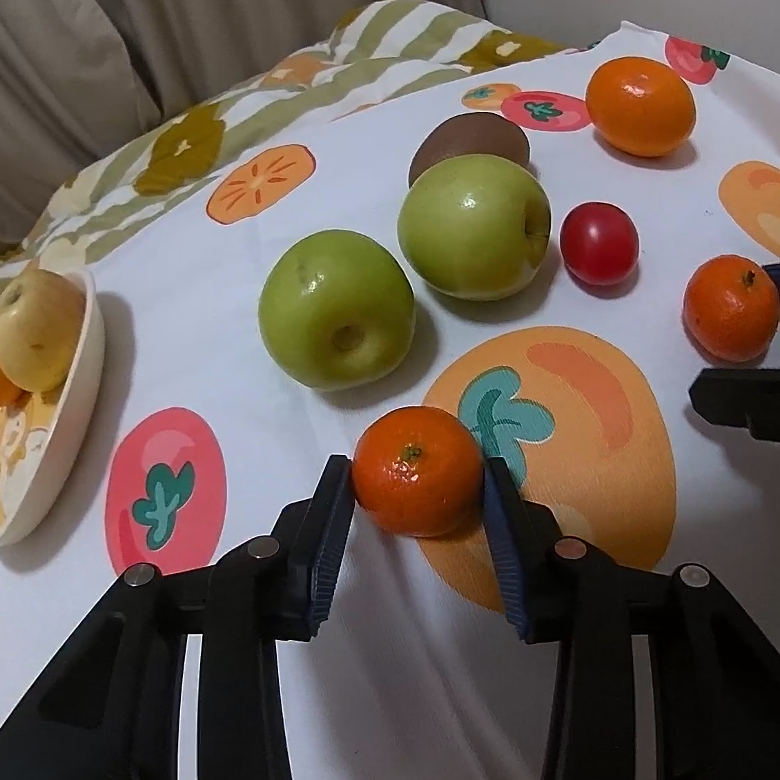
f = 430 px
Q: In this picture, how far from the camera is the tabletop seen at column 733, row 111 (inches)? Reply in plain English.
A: Looking through the camera, the tabletop seen at column 733, row 111 is about 7.8 inches away.
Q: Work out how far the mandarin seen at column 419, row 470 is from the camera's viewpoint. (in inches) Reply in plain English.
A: The distance between the lens and the mandarin seen at column 419, row 470 is 4.1 inches.
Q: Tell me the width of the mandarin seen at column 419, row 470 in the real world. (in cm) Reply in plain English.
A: Edge to edge, the mandarin seen at column 419, row 470 spans 3.4 centimeters.
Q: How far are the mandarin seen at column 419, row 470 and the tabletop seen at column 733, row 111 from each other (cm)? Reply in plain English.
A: Measured in 3D, the distance from the mandarin seen at column 419, row 470 to the tabletop seen at column 733, row 111 is 31.7 centimeters.
